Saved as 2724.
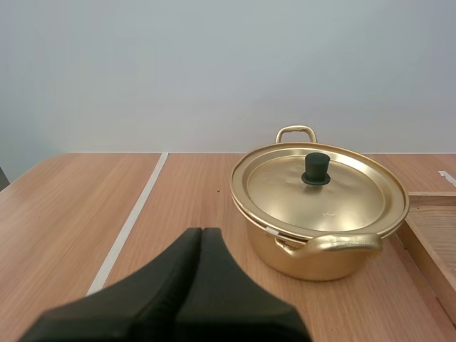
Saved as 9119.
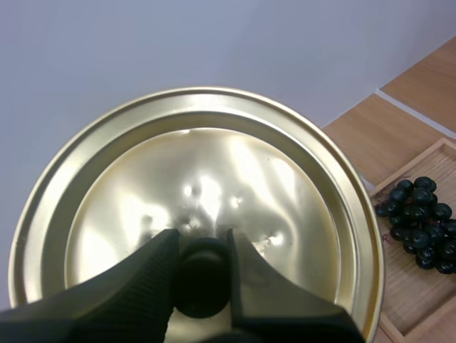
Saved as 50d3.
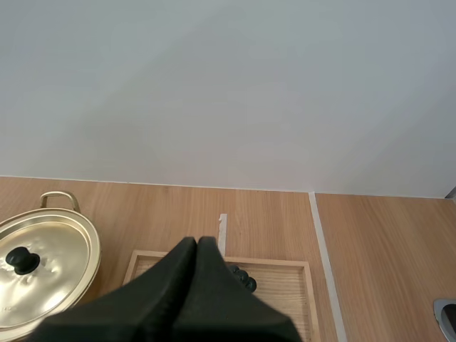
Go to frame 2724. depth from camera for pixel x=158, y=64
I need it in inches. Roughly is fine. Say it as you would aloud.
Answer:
Seventeen inches
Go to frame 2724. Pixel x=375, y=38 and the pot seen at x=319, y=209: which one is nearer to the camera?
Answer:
The pot seen at x=319, y=209
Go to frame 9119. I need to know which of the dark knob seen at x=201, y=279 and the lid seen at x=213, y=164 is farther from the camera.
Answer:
The lid
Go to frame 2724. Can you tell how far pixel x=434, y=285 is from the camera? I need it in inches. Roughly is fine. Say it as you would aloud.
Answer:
Ten inches
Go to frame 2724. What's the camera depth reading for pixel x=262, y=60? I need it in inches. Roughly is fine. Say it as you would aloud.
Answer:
Sixteen inches
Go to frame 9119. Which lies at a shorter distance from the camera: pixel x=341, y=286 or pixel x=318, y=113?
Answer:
Pixel x=341, y=286
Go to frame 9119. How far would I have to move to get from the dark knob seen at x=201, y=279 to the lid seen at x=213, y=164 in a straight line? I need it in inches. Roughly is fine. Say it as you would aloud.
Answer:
Two inches
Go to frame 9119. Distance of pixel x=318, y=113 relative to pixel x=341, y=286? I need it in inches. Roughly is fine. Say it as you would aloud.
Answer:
Fifteen inches
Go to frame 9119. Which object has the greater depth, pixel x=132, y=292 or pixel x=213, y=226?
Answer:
Pixel x=213, y=226
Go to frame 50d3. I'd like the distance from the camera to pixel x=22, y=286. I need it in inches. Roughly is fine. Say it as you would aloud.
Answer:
Thirteen inches
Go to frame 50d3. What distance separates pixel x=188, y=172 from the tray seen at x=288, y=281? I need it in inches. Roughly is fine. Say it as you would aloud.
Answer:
Ten inches
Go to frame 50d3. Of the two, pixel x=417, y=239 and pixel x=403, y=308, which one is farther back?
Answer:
Pixel x=417, y=239
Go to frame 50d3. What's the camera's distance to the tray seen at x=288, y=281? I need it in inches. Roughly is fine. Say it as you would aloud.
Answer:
Sixteen inches
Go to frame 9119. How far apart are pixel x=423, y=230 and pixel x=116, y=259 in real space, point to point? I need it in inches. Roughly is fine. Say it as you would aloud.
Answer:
Fourteen inches
